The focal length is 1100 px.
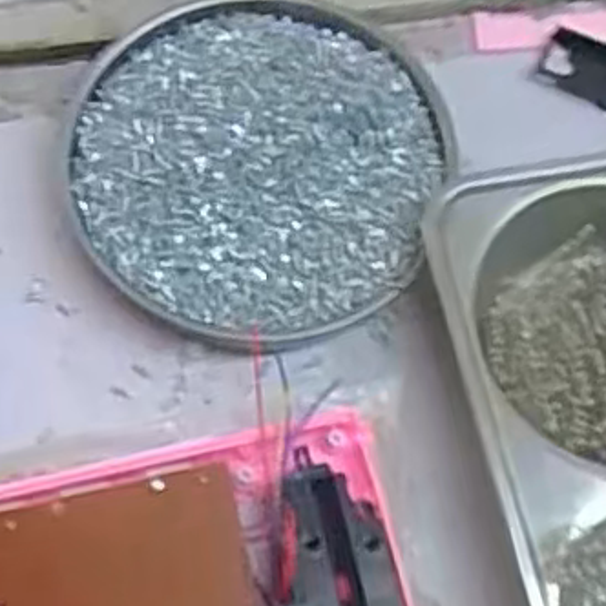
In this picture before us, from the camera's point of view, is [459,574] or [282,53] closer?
[459,574]

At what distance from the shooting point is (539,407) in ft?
1.166

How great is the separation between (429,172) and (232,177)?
6.8cm

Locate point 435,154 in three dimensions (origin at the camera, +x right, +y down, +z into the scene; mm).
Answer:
(46, -52, 383)

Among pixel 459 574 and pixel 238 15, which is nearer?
pixel 459 574

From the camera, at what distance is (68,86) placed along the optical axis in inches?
16.01

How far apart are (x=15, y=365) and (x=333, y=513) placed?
13.1cm

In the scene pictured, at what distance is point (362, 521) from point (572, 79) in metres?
0.207

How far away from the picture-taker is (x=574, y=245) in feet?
1.247

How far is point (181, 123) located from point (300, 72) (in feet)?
0.157

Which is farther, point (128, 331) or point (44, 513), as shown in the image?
point (128, 331)

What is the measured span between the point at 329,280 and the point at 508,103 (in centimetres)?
11.0

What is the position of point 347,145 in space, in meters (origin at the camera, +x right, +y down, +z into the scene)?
(0.016, -0.056, 0.387)

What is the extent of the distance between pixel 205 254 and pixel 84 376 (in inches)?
2.26

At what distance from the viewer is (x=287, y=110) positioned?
0.387 m

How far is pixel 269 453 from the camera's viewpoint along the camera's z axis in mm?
323

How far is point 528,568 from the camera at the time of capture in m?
0.322

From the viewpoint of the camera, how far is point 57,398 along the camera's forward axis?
370mm

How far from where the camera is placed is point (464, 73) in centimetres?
42.0

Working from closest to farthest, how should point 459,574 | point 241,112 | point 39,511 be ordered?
point 39,511, point 459,574, point 241,112

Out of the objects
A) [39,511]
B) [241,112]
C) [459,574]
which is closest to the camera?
[39,511]

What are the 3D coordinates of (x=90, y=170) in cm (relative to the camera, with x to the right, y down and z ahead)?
(-7.2, -4.5, 37.3)

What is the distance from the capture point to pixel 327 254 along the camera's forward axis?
369 mm
